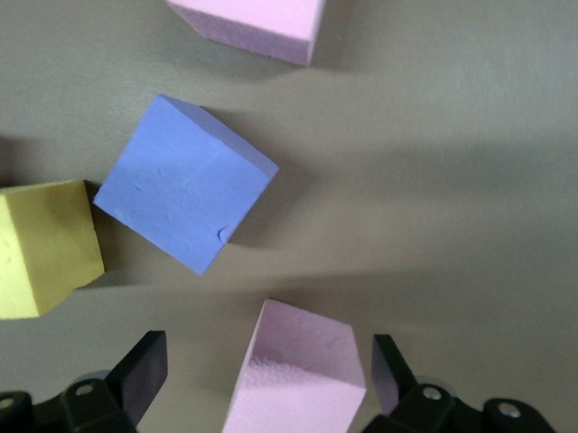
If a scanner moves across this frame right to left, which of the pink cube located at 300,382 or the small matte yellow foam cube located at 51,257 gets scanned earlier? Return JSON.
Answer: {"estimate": "the pink cube"}
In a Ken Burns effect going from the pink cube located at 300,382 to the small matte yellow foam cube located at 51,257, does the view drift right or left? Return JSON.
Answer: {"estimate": "left"}
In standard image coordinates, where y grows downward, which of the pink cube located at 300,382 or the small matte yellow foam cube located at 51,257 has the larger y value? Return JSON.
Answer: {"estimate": "the pink cube"}
